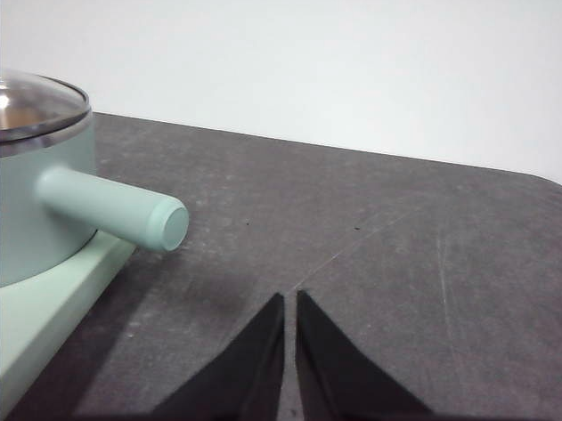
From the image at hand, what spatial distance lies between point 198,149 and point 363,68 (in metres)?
0.30

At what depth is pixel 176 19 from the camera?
0.66m

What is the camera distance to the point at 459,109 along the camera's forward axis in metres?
0.68

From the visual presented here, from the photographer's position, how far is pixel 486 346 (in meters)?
0.32

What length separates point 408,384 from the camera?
0.924 ft

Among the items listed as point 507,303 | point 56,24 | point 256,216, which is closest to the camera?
point 507,303

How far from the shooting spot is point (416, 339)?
321 millimetres

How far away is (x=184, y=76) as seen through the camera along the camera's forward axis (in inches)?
27.66

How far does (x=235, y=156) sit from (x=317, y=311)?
1.777 feet

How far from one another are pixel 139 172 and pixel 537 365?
479mm

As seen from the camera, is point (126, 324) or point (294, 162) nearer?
point (126, 324)

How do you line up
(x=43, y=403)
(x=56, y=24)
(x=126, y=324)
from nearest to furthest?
(x=43, y=403)
(x=126, y=324)
(x=56, y=24)

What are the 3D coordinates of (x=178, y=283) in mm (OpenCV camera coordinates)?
(-88, 63, 347)

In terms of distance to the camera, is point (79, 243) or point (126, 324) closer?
point (79, 243)

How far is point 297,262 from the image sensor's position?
0.40 m

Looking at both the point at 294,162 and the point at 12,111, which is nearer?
the point at 12,111

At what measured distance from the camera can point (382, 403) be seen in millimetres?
68

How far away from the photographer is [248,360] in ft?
0.27

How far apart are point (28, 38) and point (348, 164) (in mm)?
594

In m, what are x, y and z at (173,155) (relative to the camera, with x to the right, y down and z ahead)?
(-0.161, -0.083, 0.604)

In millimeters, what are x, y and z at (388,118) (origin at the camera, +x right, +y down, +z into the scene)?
(188, -161, 699)

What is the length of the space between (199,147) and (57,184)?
426 millimetres

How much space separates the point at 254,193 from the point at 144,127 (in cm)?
29.1
